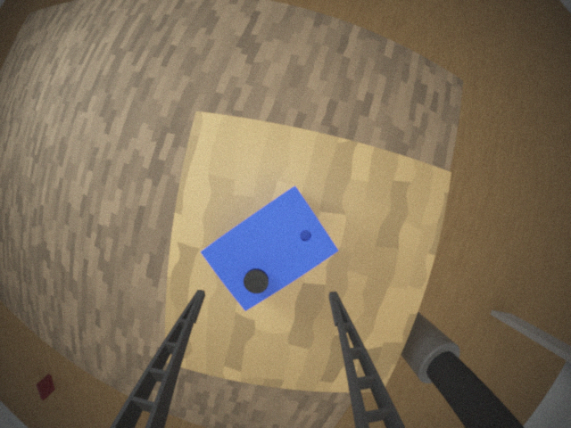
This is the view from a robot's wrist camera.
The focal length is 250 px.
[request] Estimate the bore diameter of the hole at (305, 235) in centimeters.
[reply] 1.1
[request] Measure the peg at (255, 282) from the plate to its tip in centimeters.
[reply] 0.7
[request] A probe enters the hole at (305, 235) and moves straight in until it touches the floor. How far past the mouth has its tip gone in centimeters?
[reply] 1.0
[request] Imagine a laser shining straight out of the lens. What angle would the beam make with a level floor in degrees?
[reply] 85
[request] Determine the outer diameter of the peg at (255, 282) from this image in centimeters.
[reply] 2.5
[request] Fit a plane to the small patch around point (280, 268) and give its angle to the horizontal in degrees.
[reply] 0
